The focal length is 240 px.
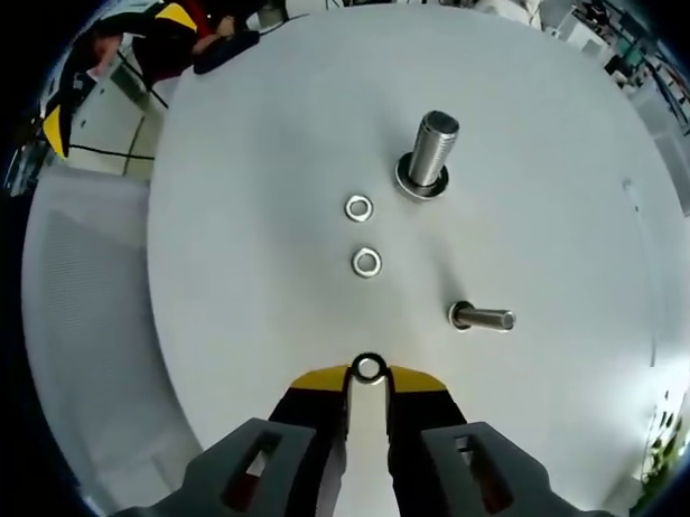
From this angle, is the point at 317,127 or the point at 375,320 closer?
the point at 375,320

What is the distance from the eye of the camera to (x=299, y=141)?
0.572 ft

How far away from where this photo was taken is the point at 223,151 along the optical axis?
18.4 centimetres

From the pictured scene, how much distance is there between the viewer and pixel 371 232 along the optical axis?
0.155 m

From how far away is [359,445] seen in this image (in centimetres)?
13.0

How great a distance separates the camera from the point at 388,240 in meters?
0.153

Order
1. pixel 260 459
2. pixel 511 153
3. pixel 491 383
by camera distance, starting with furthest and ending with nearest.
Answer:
pixel 511 153, pixel 491 383, pixel 260 459

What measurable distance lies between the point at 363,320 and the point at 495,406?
4.81 inches

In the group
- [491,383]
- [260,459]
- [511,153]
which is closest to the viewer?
[260,459]

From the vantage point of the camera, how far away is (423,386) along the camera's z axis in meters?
0.081

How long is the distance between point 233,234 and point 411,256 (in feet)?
0.426

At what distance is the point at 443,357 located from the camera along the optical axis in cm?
13.5

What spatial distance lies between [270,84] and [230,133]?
0.240 ft

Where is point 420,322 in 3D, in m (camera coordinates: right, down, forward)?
(0.048, 0.041, 0.141)

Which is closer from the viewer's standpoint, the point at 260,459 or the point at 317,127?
the point at 260,459

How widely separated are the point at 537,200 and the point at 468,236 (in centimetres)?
8.1

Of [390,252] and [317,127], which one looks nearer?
[390,252]

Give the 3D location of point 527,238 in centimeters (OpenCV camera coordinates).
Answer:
(13.7, -1.6, 14.2)

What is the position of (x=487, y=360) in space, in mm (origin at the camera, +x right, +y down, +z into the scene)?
(97, 70, 131)

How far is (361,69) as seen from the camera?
0.187 m

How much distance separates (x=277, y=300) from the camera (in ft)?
0.504

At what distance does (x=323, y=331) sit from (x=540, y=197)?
20.4 cm

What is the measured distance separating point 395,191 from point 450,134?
0.069m
